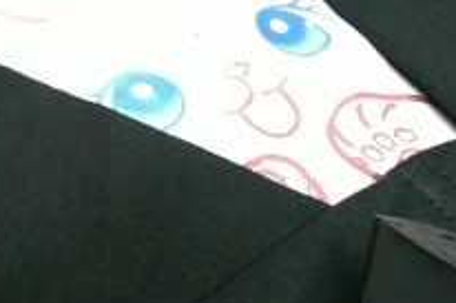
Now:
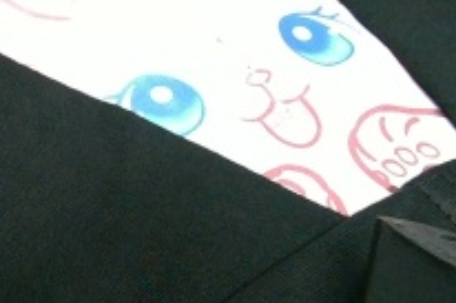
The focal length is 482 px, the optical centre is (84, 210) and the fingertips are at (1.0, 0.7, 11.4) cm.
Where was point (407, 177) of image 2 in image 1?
[386, 162]
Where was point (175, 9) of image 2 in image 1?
[154, 8]
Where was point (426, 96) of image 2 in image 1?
[403, 81]
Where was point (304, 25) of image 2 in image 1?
[281, 18]
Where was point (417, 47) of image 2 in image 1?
[393, 35]
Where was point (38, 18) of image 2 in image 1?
[19, 21]
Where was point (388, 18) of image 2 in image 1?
[364, 8]
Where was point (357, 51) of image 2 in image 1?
[333, 41]
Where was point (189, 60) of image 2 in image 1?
[168, 57]
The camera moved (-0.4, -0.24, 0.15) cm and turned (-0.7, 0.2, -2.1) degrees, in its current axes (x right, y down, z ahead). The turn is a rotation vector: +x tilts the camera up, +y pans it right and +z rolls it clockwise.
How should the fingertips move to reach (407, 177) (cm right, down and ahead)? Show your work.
In image 1: (386, 162)
Lens distortion: small
Corrected for the turn = (386, 162) rotated by (0.7, -0.2, 2.1) degrees = (386, 167)
Shift in x = 386 − 407 = -21 px
Pixels from centre = 386 − 84 = 302 px
Depth = (focal length × move right − pixels from centre × move ahead) ÷ shift = (482 × (-0.4) − 302 × 0.15) ÷ (-21) = (-192.8 − 45.3) ÷ (-21) = -238.1 ÷ (-21) = 11.3 cm
Right of the camera = (x − centre x) × depth ÷ focal length = (407 − 84) × 11.3 ÷ 482 = 7.6 cm
Down from the camera = (y − centre y) × depth ÷ focal length = (177 − 210) × 11.3 ÷ 482 = -0.8 cm
Offset = (right, down, depth) − fingertips = (7.6, -0.8, 11.3) − (1.0, 0.7, 11.4) = (6.6, -1.5, -0.1) cm
Between the fingers? no
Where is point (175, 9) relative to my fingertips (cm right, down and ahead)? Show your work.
In image 1: (154, 8)
Lens distortion: small
Corrected for the turn = (154, 8) rotated by (0.7, -0.2, 2.1) degrees = (160, 4)
Shift in x = 160 − 175 = -15 px
Pixels from centre = 160 − 84 = 76 px
Depth = (focal length × move right − pixels from centre × move ahead) ÷ shift = (482 × (-0.4) − 76 × 0.15) ÷ (-15) = (-192.8 − 11.4) ÷ (-15) = -204.2 ÷ (-15) = 13.6 cm
Right of the camera = (x − centre x) × depth ÷ focal length = (175 − 84) × 13.6 ÷ 482 = 2.6 cm
Down from the camera = (y − centre y) × depth ÷ focal length = (9 − 210) × 13.6 ÷ 482 = -5.7 cm
Offset = (right, down, depth) − fingertips = (2.6, -5.7, 13.6) − (1.0, 0.7, 11.4) = (1.6, -6.4, 2.2) cm
Between the fingers? no
